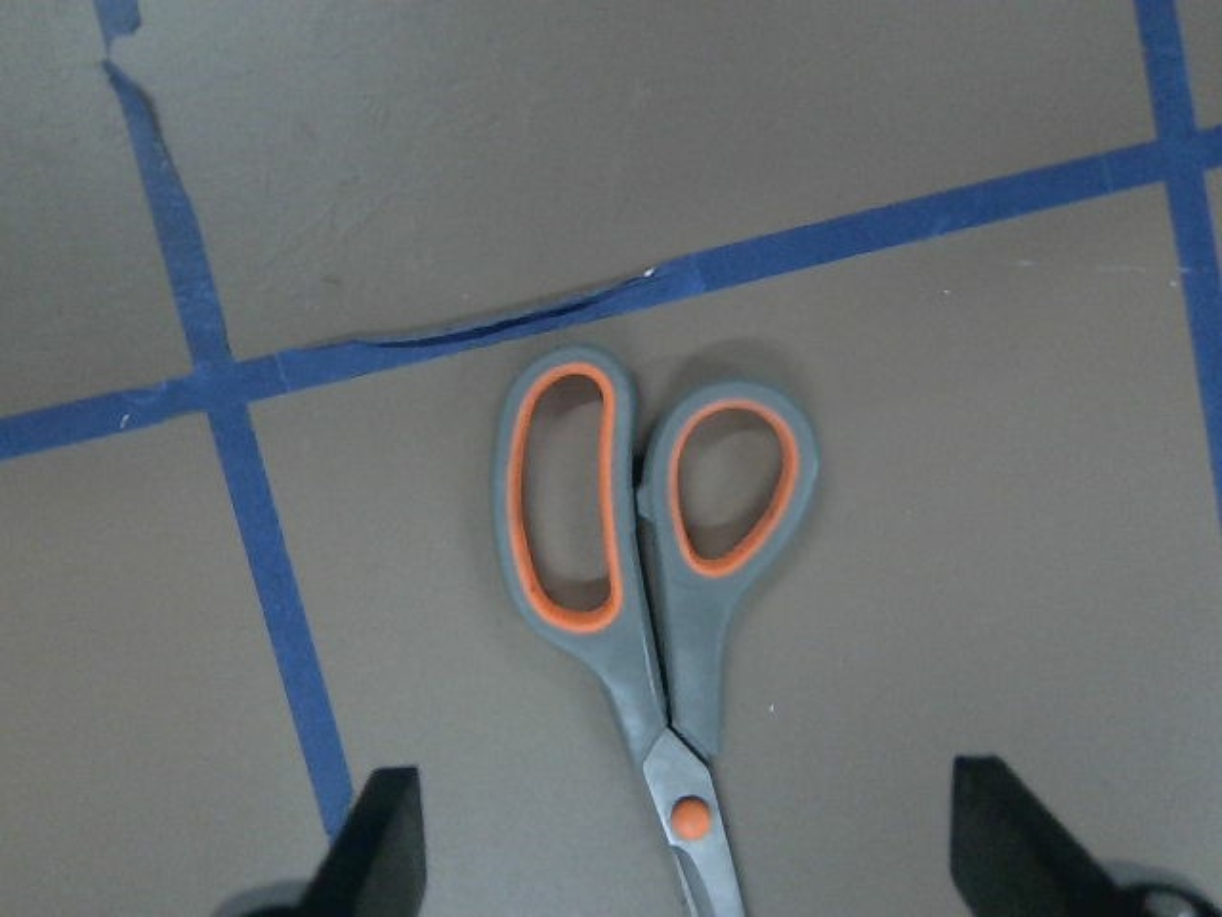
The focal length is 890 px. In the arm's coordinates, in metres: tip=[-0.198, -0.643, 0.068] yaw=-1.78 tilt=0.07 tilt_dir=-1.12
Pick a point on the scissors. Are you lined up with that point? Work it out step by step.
Scissors: pixel (694, 621)
Where the gripper would land: (654, 685)
Offset right in the image ≈ 0.010 m
Offset up in the image ≈ 0.015 m
Image right, in the arm's axes = (cos(yaw), sin(yaw)) = (cos(-1.78), sin(-1.78)) = (-0.208, -0.978)
Image up, in the arm's axes = (-sin(yaw), cos(yaw)) = (0.978, -0.208)
Move = offset right × image right + offset up × image up = 0.010 × (-0.208, -0.978) + 0.015 × (0.978, -0.208) = (0.013, -0.013) m
Goal = tip + move = (-0.198, -0.643) + (0.013, -0.013) = (-0.185, -0.656) m
Length of the move = √(0.013² + (-0.013)²) = 0.018 m
Lined up (within 0.02 m)? 0.018 < 0.02, so yes
